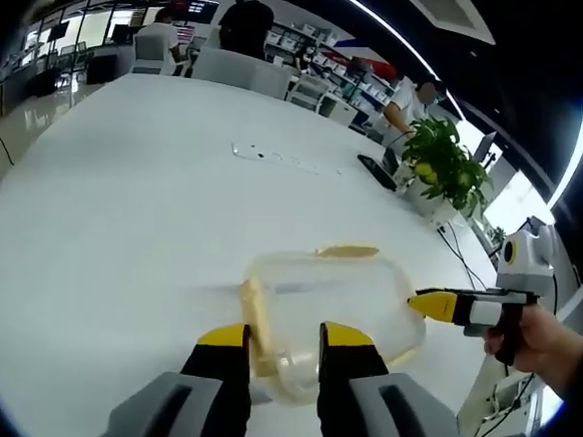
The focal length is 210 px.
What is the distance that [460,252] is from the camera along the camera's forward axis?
604 mm

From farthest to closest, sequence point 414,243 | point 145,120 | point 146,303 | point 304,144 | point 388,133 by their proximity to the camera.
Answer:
point 388,133 → point 304,144 → point 414,243 → point 145,120 → point 146,303

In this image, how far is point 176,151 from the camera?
0.284 metres

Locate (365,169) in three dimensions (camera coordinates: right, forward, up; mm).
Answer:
(226, 613, 150)

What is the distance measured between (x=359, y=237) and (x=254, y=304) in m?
0.258

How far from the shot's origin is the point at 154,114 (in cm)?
33.8

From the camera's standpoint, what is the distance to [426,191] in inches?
22.39

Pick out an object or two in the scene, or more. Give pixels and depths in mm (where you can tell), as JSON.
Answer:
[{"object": "yellow latch", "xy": [252, 311], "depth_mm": 115}, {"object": "white table", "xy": [119, 200], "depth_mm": 182}, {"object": "clear plastic food container", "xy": [330, 301]}, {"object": "potted plant", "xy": [445, 165], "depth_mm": 509}]

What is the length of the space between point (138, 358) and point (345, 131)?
39.36 inches

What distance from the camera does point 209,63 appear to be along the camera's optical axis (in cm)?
67.7

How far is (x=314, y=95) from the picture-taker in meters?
2.720

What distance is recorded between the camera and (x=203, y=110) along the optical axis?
43.5 centimetres

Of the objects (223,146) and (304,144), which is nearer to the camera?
(223,146)

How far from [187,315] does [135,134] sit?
0.315m

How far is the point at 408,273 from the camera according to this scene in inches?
13.21

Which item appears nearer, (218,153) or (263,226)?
(263,226)

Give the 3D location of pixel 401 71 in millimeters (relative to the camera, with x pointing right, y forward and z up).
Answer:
(2910, 4043, 3917)

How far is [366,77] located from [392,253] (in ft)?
15.677
